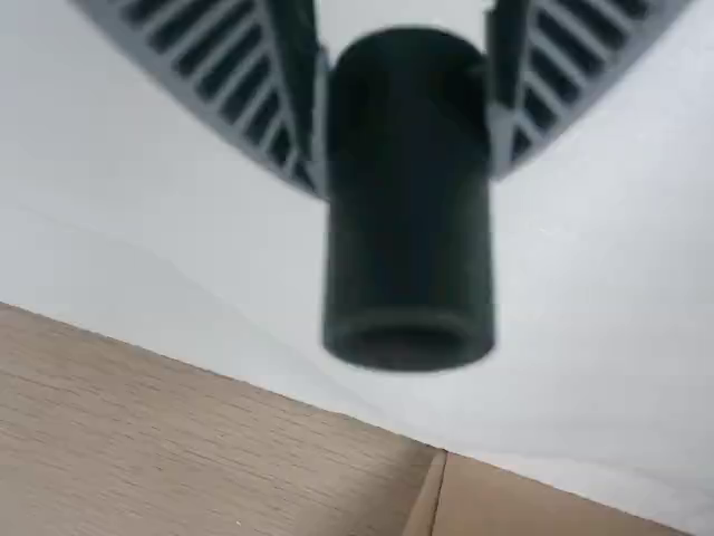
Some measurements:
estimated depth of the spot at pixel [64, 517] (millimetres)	208
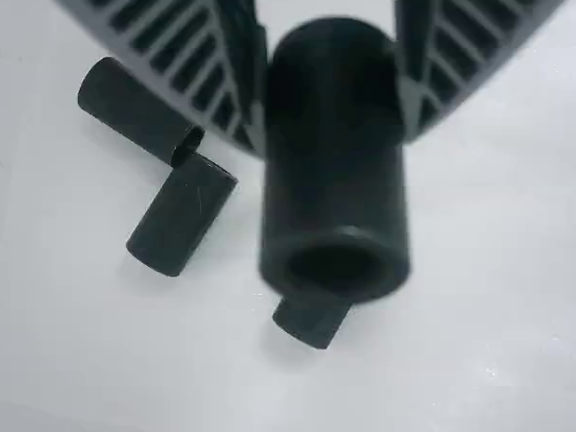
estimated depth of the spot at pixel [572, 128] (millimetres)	248
